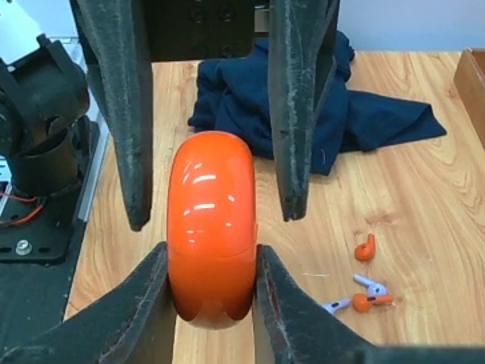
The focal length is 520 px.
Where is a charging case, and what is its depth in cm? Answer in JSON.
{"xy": [212, 226], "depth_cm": 11.1}
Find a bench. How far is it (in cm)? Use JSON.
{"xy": [456, 232], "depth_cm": 49.3}
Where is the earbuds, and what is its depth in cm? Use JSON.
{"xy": [364, 250], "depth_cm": 46.6}
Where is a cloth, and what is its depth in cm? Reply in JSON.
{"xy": [376, 119], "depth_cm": 57.8}
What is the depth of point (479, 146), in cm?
58.6
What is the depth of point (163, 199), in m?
0.52
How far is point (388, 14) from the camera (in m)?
0.72
